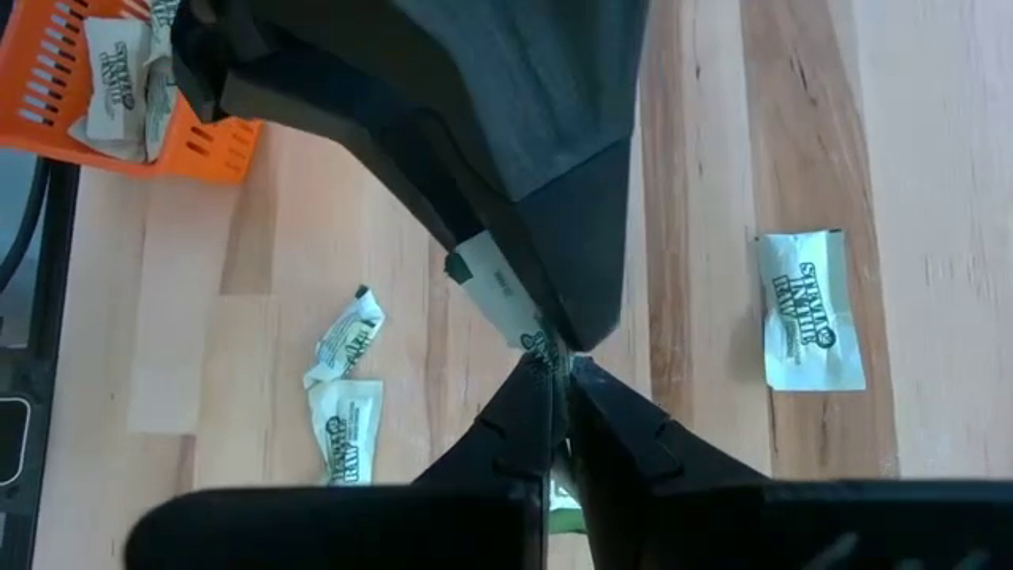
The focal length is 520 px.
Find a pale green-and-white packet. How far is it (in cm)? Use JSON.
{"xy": [811, 338], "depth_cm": 19.6}
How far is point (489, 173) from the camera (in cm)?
7.8
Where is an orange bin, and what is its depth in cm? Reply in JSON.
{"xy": [43, 49], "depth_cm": 24.9}
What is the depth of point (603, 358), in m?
0.215
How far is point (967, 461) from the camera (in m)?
0.181
